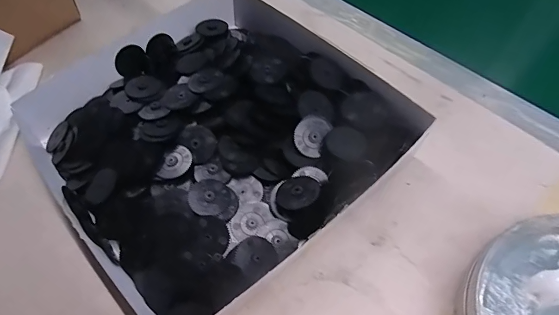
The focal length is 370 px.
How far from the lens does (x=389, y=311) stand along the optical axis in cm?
21.5

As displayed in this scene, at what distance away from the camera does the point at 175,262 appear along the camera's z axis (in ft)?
0.676

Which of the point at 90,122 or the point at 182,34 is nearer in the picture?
the point at 90,122

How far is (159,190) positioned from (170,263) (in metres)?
0.051

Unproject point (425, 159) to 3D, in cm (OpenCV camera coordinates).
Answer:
(9.8, 0.2, 26.7)

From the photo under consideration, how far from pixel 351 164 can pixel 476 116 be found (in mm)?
123

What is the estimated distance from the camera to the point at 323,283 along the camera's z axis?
22.1cm

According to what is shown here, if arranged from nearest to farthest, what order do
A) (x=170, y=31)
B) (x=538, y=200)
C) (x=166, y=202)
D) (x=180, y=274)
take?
(x=180, y=274) → (x=166, y=202) → (x=538, y=200) → (x=170, y=31)

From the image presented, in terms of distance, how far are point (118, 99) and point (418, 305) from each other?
0.241 meters

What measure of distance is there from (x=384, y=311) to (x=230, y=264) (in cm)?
9.3

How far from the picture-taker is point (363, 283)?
0.223 meters

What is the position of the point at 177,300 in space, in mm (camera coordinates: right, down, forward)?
(-58, 81, 197)

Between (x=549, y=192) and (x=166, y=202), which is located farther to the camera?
(x=549, y=192)

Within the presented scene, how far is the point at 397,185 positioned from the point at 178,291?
0.521ft

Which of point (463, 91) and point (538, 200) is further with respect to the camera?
point (463, 91)

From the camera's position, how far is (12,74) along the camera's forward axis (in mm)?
294

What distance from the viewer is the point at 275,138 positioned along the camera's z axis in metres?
0.251

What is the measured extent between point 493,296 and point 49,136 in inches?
12.35

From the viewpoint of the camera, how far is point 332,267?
0.743 ft

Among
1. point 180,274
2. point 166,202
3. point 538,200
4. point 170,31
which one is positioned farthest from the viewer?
point 170,31

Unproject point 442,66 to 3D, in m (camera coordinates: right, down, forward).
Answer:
(0.132, -0.074, 0.330)

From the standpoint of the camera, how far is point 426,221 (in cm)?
24.4

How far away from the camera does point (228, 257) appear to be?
211mm
